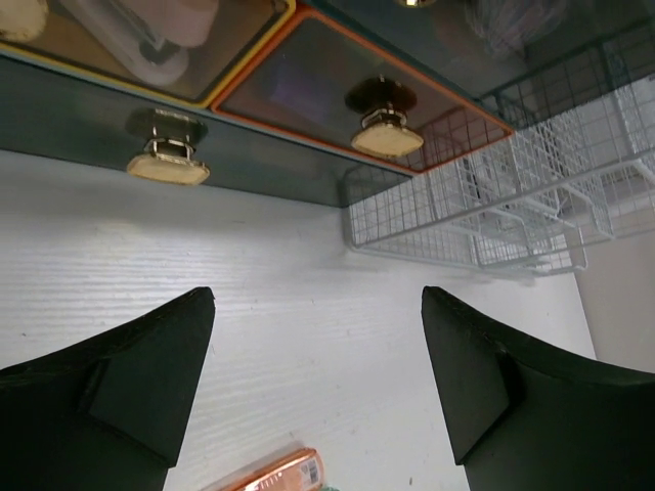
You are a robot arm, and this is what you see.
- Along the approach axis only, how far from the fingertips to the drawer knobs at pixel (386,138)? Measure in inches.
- Approx. 3.6 inches
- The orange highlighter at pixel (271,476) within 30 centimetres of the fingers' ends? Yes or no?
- Yes
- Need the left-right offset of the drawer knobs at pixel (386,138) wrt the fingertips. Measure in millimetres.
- Right 35 millimetres
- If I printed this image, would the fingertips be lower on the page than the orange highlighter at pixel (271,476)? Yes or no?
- No
